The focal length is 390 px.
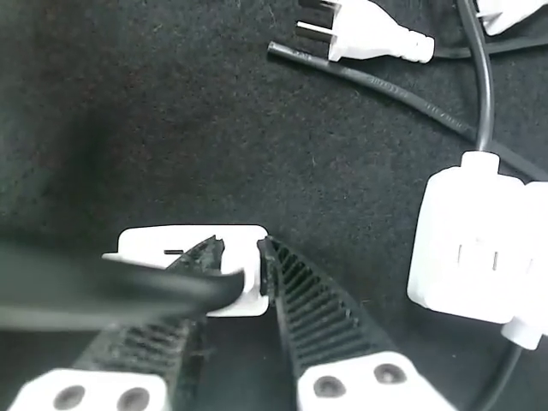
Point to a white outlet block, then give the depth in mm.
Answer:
(475, 248), 127 mm

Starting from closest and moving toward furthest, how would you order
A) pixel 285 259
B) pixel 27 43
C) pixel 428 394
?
pixel 428 394 < pixel 285 259 < pixel 27 43

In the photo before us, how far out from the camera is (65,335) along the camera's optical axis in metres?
0.144

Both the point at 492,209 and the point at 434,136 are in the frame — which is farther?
the point at 434,136

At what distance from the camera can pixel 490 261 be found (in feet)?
0.416

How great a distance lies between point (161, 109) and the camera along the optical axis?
0.145 metres

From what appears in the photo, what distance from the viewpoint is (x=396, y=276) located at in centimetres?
14.7

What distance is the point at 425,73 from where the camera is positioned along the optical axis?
148 millimetres

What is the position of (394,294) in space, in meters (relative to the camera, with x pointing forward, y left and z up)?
(0.147, -0.047, -0.036)

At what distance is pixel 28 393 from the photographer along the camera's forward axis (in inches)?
2.84

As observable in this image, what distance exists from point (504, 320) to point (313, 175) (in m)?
0.080

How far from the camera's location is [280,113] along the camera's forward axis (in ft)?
0.479

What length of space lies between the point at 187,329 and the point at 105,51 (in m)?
0.108

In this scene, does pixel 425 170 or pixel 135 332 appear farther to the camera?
pixel 425 170

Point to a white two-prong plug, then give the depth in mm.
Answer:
(163, 245), 138 mm

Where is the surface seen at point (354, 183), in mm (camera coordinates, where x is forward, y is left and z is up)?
(147, -33, 6)

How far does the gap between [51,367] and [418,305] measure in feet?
0.453

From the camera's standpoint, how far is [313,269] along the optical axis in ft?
0.372

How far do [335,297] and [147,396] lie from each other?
1.98 inches
